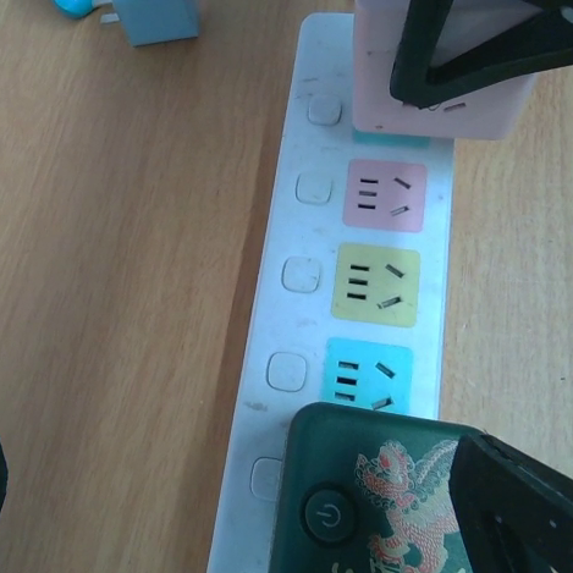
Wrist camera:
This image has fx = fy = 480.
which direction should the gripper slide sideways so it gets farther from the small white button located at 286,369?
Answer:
left
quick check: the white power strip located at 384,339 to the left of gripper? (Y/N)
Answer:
N.
